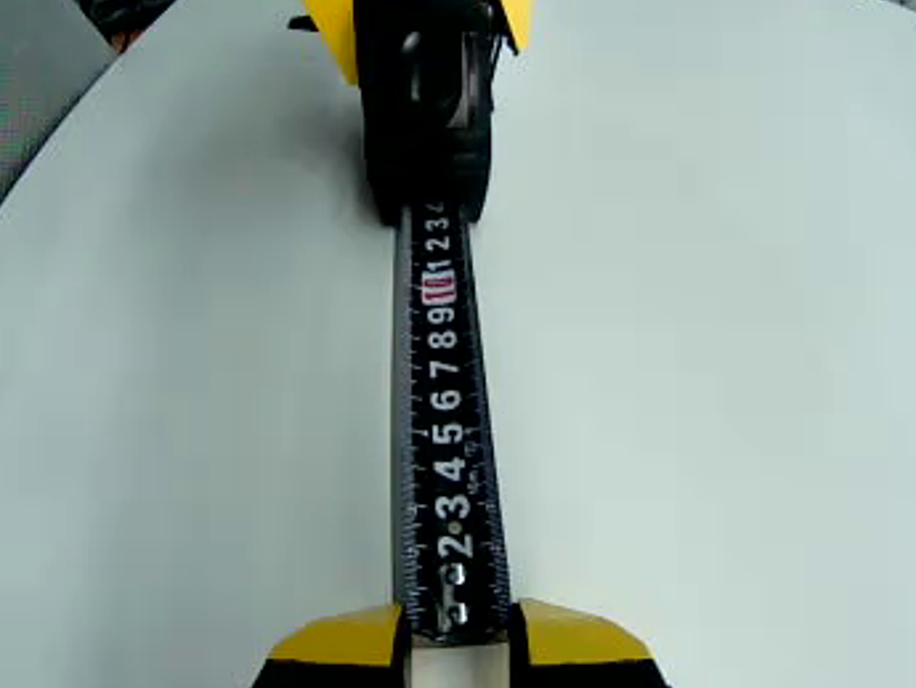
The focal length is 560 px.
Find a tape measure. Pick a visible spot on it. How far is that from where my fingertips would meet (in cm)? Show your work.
Where the fingertips would meet: at (460, 602), depth ≈ 12.5 cm
Tape measure: at (455, 575), depth ≈ 11.4 cm
Forward = object depth − fingertip depth = 11.4 − 12.5 = -1.1 cm
Right of the fingertips ≈ -0.2 cm
Down from the fingertips ≈ -1.2 cm
Straight-line distance = √(forward² + right² + down²) = √((-1.1)² + (-0.2)² + (-1.2)²) = 1.6 cm
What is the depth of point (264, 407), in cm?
16.0
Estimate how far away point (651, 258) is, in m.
0.190
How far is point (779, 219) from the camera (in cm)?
20.2
